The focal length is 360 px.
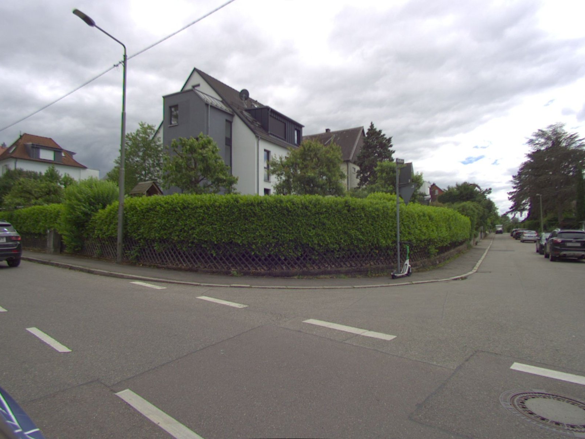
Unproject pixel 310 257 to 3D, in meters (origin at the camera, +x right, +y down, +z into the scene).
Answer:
(0.55, 1.15, 11.31)

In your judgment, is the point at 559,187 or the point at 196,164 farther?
the point at 559,187

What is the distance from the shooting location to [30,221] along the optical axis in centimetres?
1934

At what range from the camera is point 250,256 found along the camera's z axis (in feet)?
38.4

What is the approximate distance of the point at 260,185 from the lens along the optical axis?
26711mm

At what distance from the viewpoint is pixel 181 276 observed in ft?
35.0

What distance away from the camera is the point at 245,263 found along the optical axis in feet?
36.1

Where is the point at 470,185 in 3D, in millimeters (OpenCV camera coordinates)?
(31093, -5747, 64018)

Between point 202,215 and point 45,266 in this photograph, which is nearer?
point 202,215

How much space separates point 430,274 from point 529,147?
2408 inches

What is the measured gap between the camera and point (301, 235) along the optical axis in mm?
11254

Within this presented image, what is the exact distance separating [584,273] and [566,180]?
54.5 metres

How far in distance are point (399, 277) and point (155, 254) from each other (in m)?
8.41

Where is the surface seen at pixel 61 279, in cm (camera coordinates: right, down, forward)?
(-652, 165, 1027)

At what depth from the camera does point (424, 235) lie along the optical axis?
47.1ft

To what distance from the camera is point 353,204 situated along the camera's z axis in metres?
12.1

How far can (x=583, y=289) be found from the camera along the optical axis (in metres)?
10.2

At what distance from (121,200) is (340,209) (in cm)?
1010

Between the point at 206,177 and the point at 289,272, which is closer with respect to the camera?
the point at 289,272

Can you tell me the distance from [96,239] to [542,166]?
63.9 meters

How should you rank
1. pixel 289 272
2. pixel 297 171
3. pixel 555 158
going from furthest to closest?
pixel 555 158
pixel 297 171
pixel 289 272

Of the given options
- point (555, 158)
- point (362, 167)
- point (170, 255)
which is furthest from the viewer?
point (555, 158)

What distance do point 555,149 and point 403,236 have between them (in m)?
56.2
